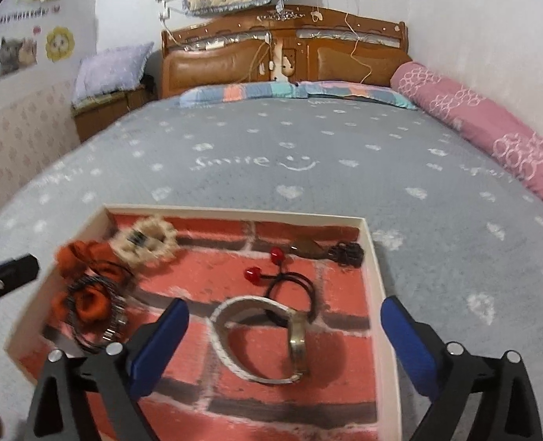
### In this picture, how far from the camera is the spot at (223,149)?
about 51.3 centimetres

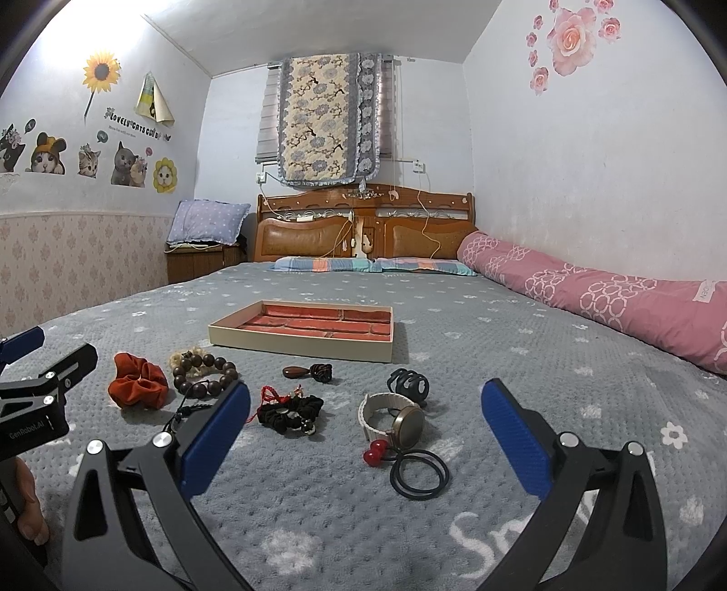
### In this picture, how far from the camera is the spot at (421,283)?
about 131.5 centimetres

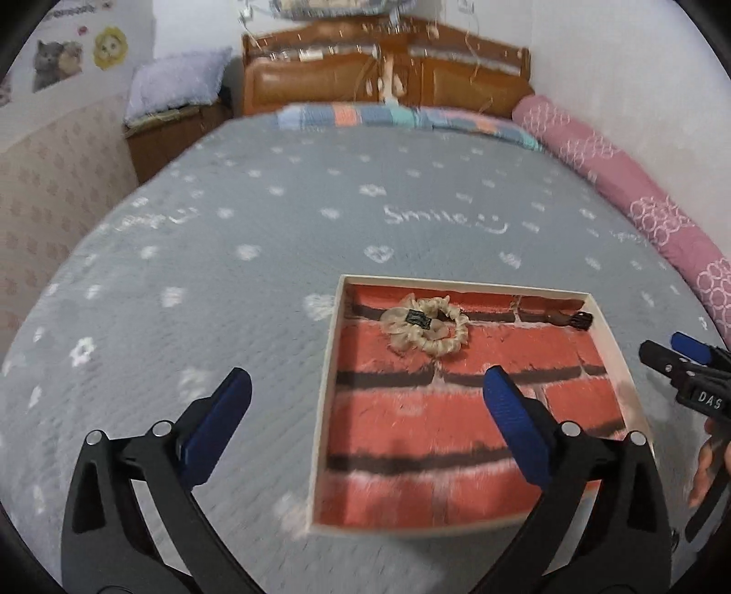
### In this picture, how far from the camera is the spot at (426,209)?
about 49.4 centimetres

